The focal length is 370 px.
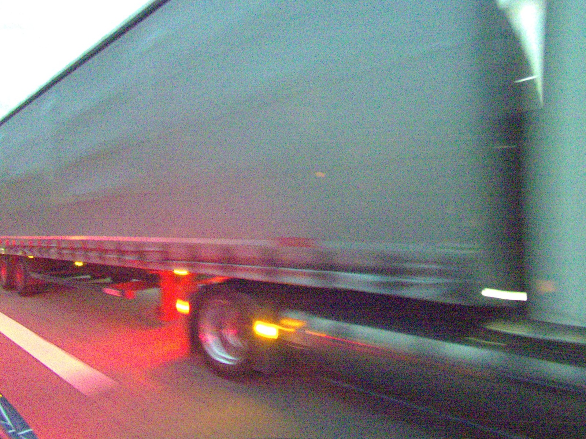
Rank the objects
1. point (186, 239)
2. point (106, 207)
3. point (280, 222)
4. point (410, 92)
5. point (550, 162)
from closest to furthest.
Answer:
point (550, 162) → point (410, 92) → point (280, 222) → point (186, 239) → point (106, 207)

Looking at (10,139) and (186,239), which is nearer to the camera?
(186,239)

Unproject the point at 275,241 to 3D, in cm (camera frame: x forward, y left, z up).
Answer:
(291, 14, -17)

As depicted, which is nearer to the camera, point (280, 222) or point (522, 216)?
point (522, 216)

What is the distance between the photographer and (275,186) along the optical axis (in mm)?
3158

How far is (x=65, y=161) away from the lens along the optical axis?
18.9ft

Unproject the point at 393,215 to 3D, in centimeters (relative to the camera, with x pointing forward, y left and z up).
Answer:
(235, -64, 2)

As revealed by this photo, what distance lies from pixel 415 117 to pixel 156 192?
9.59 ft

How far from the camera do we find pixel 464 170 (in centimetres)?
210

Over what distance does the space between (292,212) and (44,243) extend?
5490 mm

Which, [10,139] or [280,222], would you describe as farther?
[10,139]

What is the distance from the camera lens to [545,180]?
1.86 meters

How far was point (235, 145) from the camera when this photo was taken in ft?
10.6

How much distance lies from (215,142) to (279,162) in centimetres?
89

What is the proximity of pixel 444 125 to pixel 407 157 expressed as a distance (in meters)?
0.27

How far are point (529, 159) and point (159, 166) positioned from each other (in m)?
3.41

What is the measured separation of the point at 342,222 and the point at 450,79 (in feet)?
3.58

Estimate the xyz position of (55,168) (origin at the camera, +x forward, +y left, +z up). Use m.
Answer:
(6.20, 4.08, 0.86)

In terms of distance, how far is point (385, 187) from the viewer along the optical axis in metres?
2.39

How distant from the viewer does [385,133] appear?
94.1 inches

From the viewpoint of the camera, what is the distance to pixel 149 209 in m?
4.16

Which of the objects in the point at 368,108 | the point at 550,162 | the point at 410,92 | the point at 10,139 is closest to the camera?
the point at 550,162

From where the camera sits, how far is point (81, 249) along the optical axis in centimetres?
541
